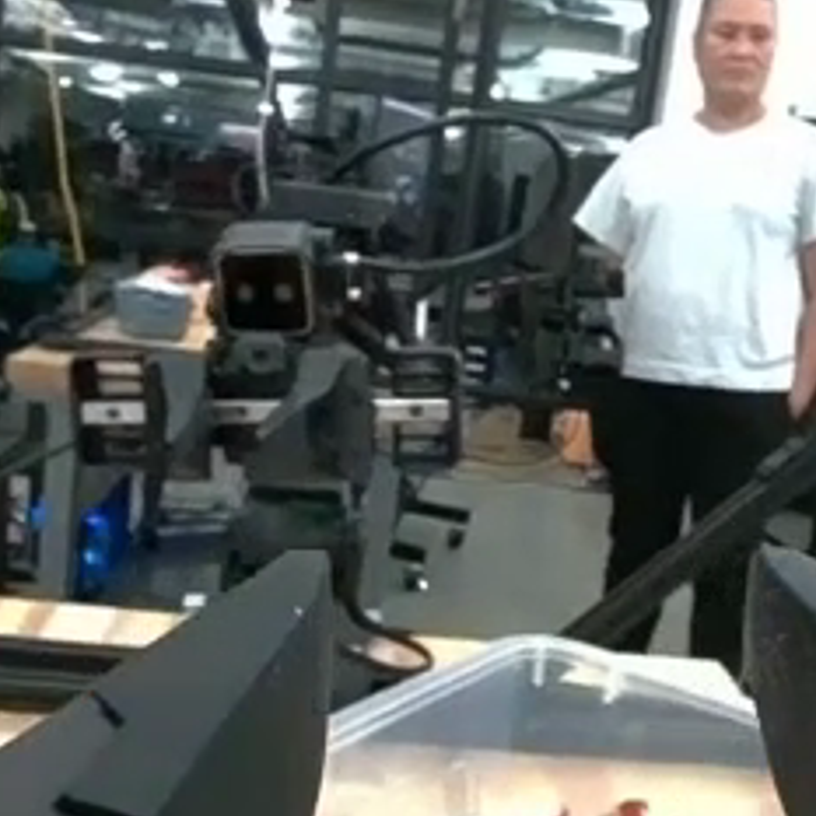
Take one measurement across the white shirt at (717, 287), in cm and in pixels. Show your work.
Real size: about 49.2 cm
Endpoints: (717, 134), (717, 386)
Apparent size = 386 - 134 = 252 px
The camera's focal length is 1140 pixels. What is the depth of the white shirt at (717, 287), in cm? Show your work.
Depth = focal length * real size / apparent size = 1140 * 49.2 / 252 = 222.6 cm
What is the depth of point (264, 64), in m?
4.618
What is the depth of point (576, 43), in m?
4.785
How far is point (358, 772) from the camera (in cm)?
44.3
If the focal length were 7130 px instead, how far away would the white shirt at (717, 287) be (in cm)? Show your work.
Depth = focal length * real size / apparent size = 7130 * 49.2 / 252 = 1392.0 cm
